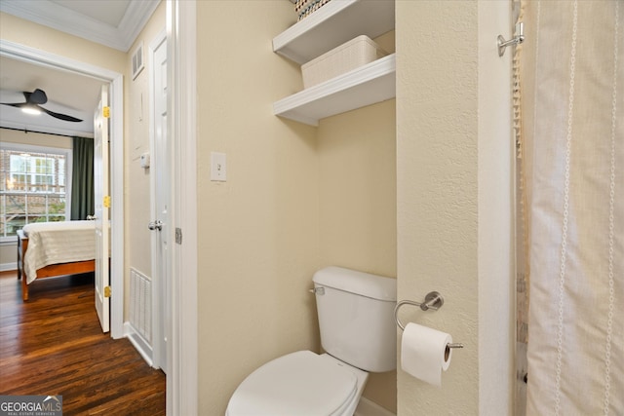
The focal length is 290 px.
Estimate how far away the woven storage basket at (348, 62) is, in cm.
111.2
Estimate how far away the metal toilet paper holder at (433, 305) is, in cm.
78.6
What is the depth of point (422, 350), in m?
0.749
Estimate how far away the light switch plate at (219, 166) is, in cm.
114.5
